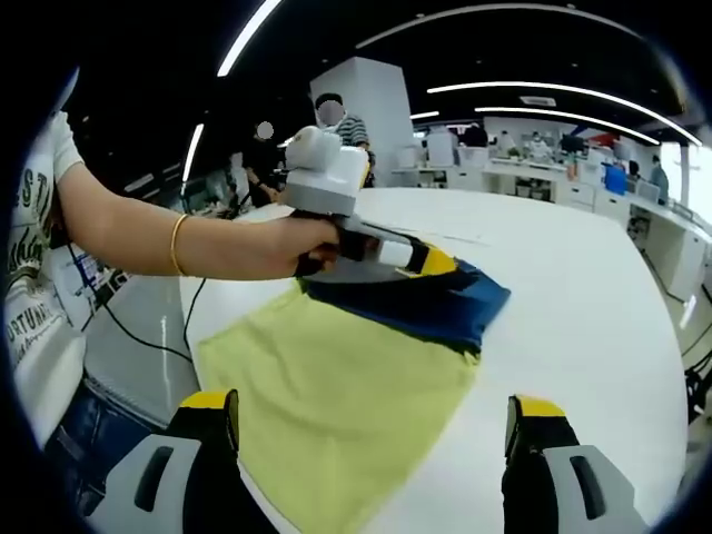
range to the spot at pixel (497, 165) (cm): 215.6
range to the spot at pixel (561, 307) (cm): 25.9
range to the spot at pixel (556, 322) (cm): 24.0
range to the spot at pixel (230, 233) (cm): 17.5
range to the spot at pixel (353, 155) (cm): 17.8
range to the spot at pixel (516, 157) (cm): 410.0
